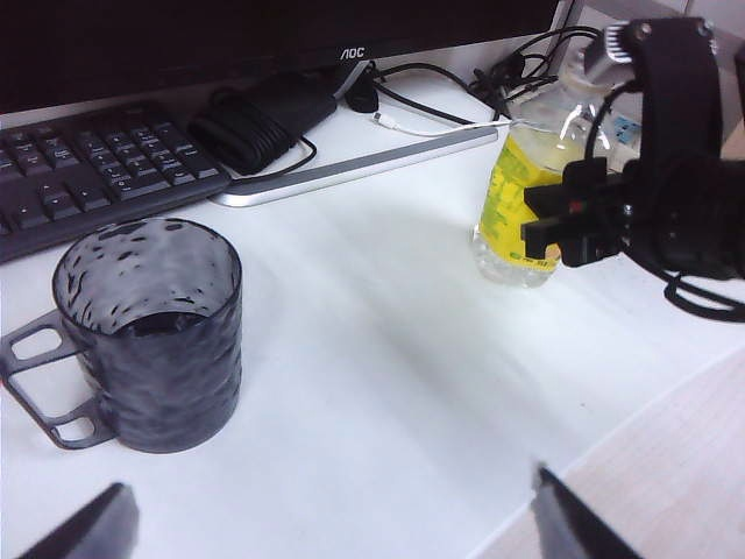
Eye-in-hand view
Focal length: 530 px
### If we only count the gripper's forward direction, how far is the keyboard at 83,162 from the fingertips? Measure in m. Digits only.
0.317

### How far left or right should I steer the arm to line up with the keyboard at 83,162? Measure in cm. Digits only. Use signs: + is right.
-21.4

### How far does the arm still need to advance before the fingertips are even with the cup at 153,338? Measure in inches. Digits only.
4.2

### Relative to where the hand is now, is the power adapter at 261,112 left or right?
left

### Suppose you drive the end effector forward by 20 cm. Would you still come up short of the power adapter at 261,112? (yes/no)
yes

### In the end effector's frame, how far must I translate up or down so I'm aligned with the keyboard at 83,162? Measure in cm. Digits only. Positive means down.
3.4

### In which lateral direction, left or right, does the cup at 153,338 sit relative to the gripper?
left

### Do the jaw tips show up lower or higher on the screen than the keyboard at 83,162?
lower

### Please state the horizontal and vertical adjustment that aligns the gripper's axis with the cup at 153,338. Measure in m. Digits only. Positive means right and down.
(-0.082, 0.042)

